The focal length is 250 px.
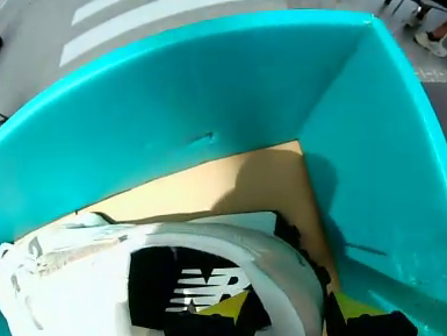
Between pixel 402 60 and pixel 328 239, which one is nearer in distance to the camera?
pixel 402 60

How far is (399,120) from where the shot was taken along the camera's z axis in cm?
6.9

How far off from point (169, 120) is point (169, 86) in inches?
1.08

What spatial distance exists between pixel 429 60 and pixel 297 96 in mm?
1703

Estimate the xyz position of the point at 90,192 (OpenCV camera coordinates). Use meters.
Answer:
(-0.106, 0.014, 0.170)

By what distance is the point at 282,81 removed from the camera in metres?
0.105

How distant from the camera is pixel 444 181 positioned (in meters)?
0.052

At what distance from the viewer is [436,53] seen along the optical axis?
104.3 cm

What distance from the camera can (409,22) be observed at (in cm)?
112.9

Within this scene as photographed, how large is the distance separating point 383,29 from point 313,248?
161 mm

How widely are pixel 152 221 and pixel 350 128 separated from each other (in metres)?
0.158

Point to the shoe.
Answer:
(91, 290)

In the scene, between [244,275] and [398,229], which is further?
[244,275]

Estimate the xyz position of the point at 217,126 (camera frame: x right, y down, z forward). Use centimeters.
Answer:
(-0.4, -2.3, 13.8)

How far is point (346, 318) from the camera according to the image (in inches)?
2.83

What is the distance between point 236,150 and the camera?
18.6cm

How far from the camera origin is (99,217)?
18.6cm

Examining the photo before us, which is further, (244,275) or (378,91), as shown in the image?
(244,275)
